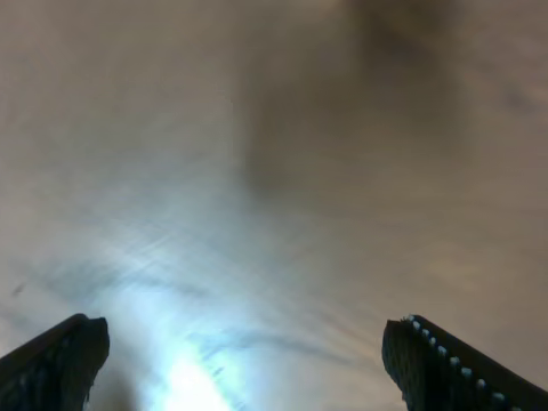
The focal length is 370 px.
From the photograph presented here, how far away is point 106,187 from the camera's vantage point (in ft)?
0.713

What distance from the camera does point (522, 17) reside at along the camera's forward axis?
22.2cm

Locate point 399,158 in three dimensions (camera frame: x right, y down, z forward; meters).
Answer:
(0.074, -0.028, 0.226)

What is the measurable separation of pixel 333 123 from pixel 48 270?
7.73 inches

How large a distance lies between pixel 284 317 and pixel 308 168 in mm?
94

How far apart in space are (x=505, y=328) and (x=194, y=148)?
224 millimetres

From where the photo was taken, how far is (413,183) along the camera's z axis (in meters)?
0.229

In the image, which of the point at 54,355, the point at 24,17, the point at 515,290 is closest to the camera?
the point at 54,355

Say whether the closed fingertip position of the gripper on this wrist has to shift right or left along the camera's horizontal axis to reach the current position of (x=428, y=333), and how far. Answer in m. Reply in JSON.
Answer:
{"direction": "right", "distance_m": 0.042}

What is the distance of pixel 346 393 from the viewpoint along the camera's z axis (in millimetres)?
241

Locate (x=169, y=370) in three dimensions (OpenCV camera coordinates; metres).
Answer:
(-0.067, 0.106, 0.232)

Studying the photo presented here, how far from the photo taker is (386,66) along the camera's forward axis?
22.0 cm

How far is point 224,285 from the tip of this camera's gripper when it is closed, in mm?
136

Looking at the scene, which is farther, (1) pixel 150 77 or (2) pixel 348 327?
(2) pixel 348 327

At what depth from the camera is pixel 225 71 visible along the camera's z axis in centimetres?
21.4

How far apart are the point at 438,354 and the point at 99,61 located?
0.724ft

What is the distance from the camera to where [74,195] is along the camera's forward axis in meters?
0.216

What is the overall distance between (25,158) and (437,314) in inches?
10.67

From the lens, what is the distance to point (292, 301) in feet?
0.761

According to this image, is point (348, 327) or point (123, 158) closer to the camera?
point (123, 158)

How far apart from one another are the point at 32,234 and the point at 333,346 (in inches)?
7.89

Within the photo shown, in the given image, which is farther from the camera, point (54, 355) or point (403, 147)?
point (403, 147)

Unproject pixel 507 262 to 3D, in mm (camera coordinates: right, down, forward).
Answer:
(144, 35, 238)

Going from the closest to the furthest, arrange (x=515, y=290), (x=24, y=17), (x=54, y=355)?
(x=54, y=355), (x=24, y=17), (x=515, y=290)

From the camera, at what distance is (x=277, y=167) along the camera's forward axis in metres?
0.222

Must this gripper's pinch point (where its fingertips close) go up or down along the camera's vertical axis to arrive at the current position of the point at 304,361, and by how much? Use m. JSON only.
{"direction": "down", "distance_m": 0.065}

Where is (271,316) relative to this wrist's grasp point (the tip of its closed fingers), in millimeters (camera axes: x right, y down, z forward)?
(5, 36, 137)
